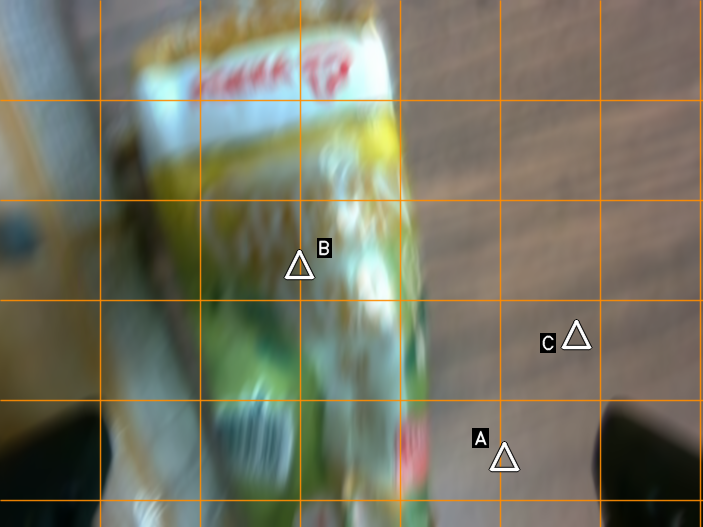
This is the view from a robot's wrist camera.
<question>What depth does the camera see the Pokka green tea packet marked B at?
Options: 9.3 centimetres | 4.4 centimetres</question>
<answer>9.3 centimetres</answer>
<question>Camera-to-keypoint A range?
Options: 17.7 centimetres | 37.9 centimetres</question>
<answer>17.7 centimetres</answer>
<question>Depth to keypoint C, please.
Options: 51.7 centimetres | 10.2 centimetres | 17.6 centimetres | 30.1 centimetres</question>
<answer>17.6 centimetres</answer>
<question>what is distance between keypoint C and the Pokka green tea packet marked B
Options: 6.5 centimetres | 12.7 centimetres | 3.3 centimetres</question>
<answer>12.7 centimetres</answer>
